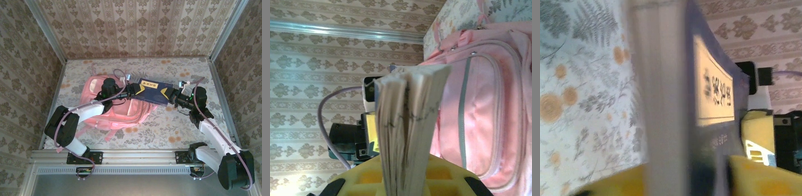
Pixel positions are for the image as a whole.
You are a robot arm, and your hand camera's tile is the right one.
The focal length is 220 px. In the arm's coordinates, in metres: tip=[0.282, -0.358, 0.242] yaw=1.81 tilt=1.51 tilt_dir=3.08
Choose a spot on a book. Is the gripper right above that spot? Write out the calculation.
Book: pixel (713, 82)
Spot straight below the gripper: (702, 164)
Error right in the image ~ -0.016 m, ignoring height (the point only appears right of the landing spot because of the viewpoint)
Error up in the image ~ 0.034 m
Image right, in the arm's axes = (cos(yaw), sin(yaw)) = (cos(1.81), sin(1.81)) = (-0.237, 0.972)
Image up, in the arm's axes = (-sin(yaw), cos(yaw)) = (-0.972, -0.237)
Move = error right * image right + error up * image up = -0.016 * (-0.237, 0.972) + 0.034 * (-0.972, -0.237) = (-0.029, -0.024) m
Goal = tip + move = (0.282, -0.358) + (-0.029, -0.024) = (0.253, -0.382) m
Distance to move = sqrt((-0.029)**2 + (-0.024)**2) = 0.038 m
Lined up (within 0.02 m)? 0.038 >= 0.02, so no
